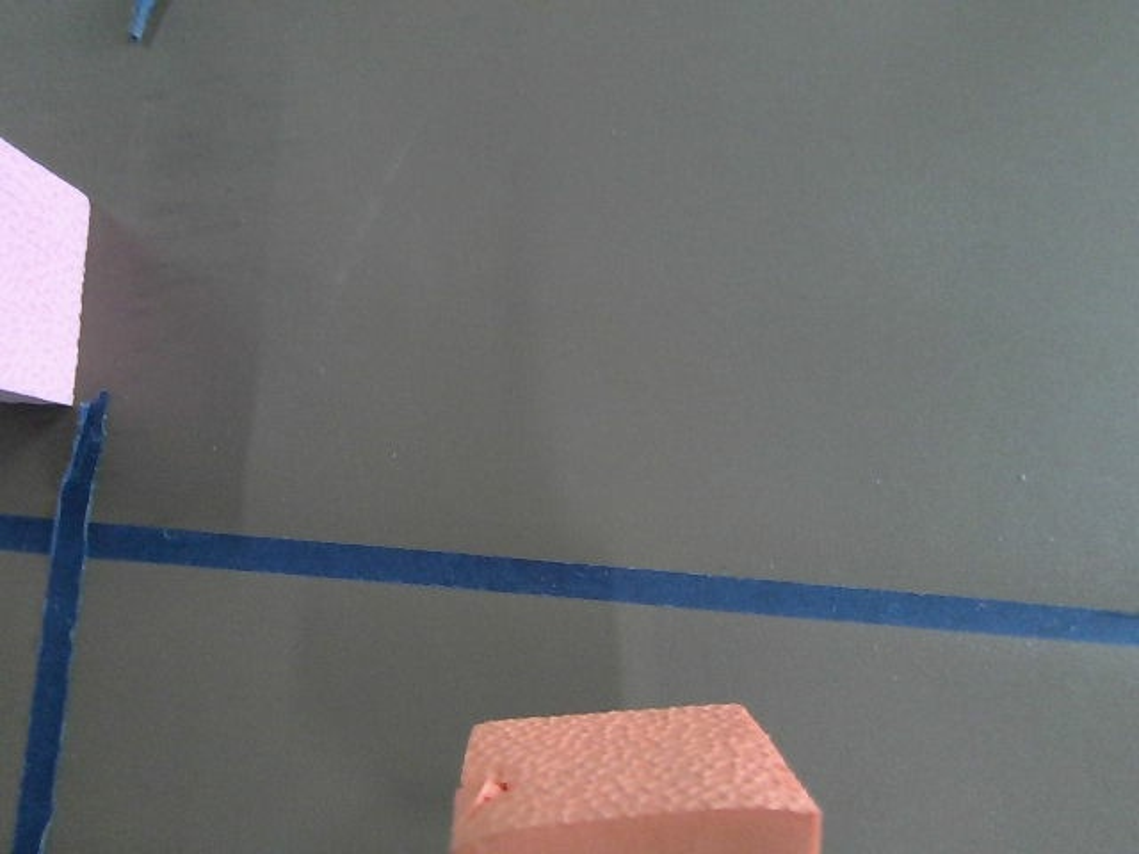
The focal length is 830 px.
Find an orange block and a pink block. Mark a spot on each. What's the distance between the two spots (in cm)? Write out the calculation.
Orange block: at (632, 783), depth ≈ 13.5 cm
Pink block: at (36, 285), depth ≈ 21.6 cm
Difference across the image ≈ 17.8 cm
Depth difference = 21.6 - 13.5 = 8.1 cm
Total distance = sqrt(difference across the image^2 + depth difference^2) = sqrt(17.8^2 + 8.1^2) = 19.6 cm
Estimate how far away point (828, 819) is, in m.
0.23
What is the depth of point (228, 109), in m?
0.25
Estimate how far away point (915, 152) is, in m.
0.25
